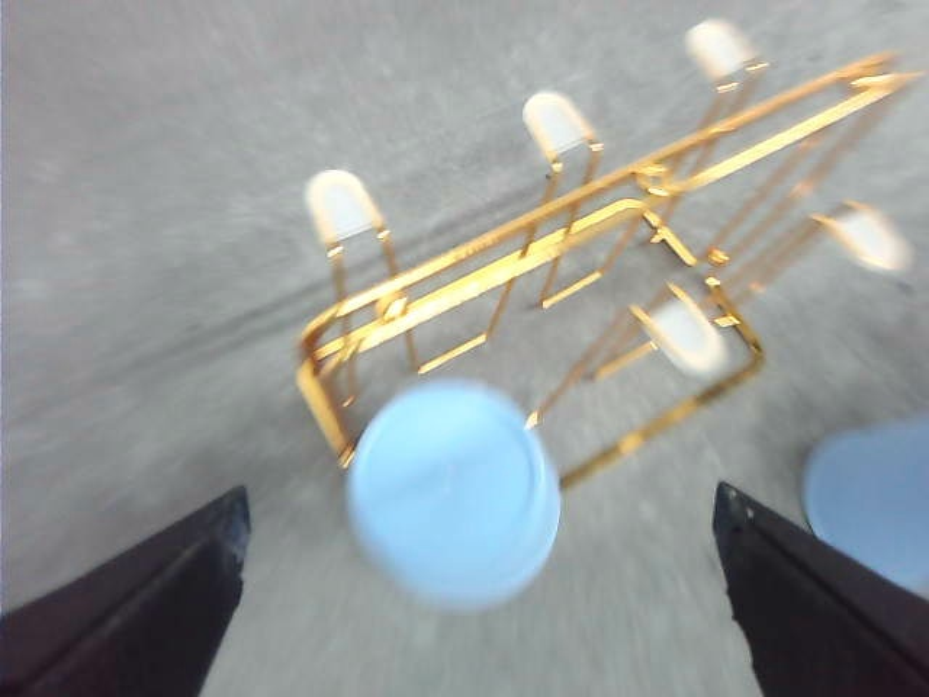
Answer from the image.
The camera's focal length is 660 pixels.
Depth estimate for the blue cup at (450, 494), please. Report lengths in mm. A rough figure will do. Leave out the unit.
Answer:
189
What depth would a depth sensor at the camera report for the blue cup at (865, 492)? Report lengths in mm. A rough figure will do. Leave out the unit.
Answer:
320
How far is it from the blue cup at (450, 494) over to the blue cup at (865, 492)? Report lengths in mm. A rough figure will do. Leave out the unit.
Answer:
235
